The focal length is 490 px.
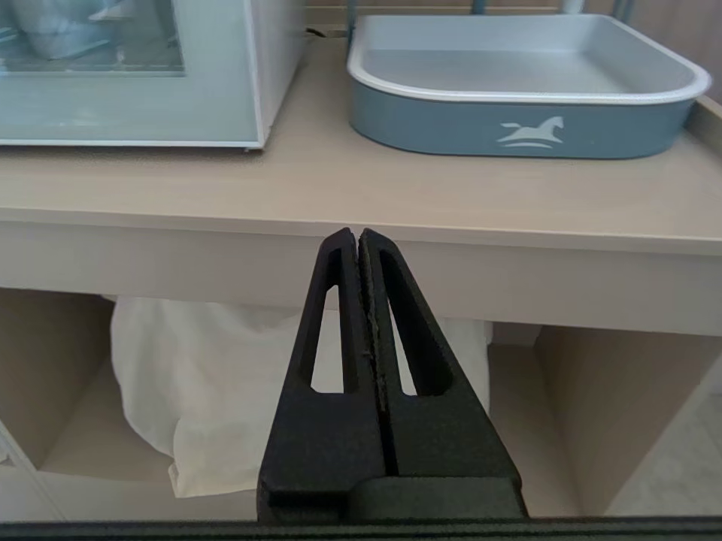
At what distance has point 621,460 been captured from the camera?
645 mm

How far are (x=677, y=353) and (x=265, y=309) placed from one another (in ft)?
1.51

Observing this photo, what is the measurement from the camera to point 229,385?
66.1 cm

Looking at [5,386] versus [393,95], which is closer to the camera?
[393,95]

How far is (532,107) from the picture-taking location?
0.44 meters

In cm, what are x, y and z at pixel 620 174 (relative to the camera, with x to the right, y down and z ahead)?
(23.1, -8.6, 45.7)

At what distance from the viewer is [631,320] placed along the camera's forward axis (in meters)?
0.45

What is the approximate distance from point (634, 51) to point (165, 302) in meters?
0.65

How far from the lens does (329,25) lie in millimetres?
852

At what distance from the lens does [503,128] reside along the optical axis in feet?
1.50

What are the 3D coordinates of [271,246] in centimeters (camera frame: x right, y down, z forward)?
(-7.5, -2.0, 40.1)

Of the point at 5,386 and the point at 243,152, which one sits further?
the point at 5,386

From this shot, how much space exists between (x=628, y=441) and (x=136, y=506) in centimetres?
71.5

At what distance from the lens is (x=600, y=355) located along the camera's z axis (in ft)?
2.34

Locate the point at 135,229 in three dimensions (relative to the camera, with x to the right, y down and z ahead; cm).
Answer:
(-19.1, -3.5, 39.8)

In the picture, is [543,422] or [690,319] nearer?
[690,319]

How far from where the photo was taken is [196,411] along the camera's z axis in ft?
2.26

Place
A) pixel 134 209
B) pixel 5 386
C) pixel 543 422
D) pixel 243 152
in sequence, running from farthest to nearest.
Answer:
1. pixel 543 422
2. pixel 5 386
3. pixel 243 152
4. pixel 134 209

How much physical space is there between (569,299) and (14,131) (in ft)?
1.75

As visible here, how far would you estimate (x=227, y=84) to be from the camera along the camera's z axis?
1.360ft

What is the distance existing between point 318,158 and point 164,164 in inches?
5.79

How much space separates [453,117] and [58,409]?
0.74 metres

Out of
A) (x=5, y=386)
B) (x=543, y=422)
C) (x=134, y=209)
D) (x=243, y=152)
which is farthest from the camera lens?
(x=543, y=422)
